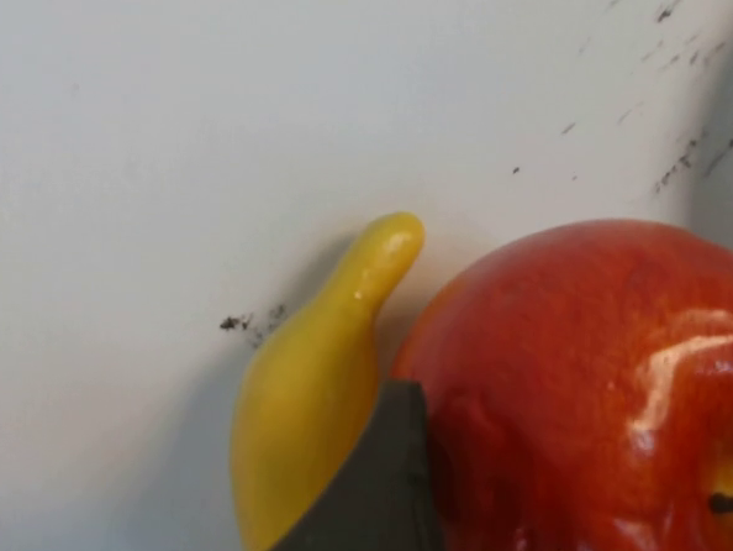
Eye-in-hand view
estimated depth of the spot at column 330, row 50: 185 millimetres
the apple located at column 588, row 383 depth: 92 millimetres
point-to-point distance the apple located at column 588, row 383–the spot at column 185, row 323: 117 millimetres
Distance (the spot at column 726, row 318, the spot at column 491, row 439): 34 millimetres
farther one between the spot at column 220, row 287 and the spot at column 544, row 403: The spot at column 220, row 287
